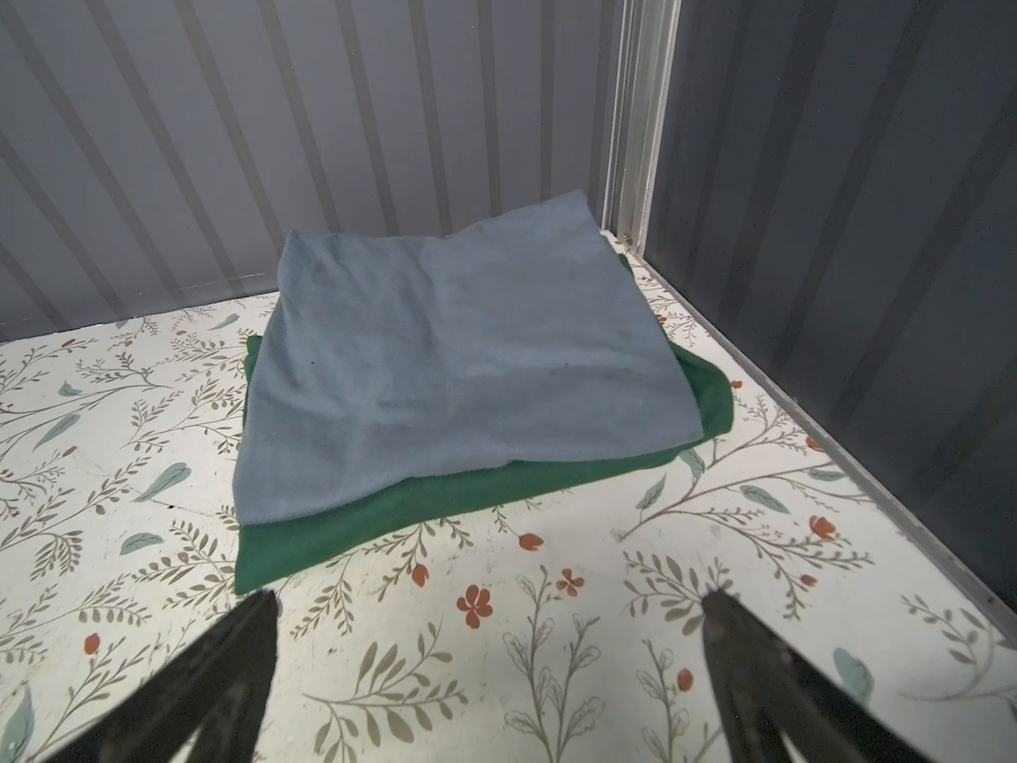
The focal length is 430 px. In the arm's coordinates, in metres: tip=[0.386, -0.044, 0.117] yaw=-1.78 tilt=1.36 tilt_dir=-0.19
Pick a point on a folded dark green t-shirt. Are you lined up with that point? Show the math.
Folded dark green t-shirt: at (365, 529)
Going straight down, the gripper lands at: (504, 749)
Error right in the picture ≈ -0.067 m
Error up in the picture ≈ 0.080 m
Picture right, in the arm's axes = (cos(yaw), sin(yaw)) = (cos(-1.78), sin(-1.78)) = (-0.208, -0.978)
Picture up, in the arm's axes = (-sin(yaw), cos(yaw)) = (0.978, -0.208)
Move = error right × picture right + error up × picture up = -0.067 × (-0.208, -0.978) + 0.080 × (0.978, -0.208) = (0.092, 0.049) m
Target = tip + move = (0.386, -0.044) + (0.092, 0.049) = (0.478, 0.005) m
Distance to move = √(0.092² + 0.049²) = 0.104 m
Lined up (within 0.02 m)? 0.104 ≥ 0.02, so no
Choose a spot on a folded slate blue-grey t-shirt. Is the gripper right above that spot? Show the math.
Folded slate blue-grey t-shirt: at (463, 357)
Going straight down, the gripper lands at: (504, 749)
Error right in the picture ≈ -0.018 m
Error up in the picture ≈ 0.171 m
Picture right, in the arm's axes = (cos(yaw), sin(yaw)) = (cos(-1.78), sin(-1.78)) = (-0.208, -0.978)
Picture up, in the arm's axes = (-sin(yaw), cos(yaw)) = (0.978, -0.208)
Move = error right × picture right + error up × picture up = -0.018 × (-0.208, -0.978) + 0.171 × (0.978, -0.208) = (0.171, -0.018) m
Target = tip + move = (0.386, -0.044) + (0.171, -0.018) = (0.557, -0.062) m
Distance to move = √(0.171² + (-0.018)²) = 0.172 m
Lined up (within 0.02 m)? 0.172 ≥ 0.02, so no
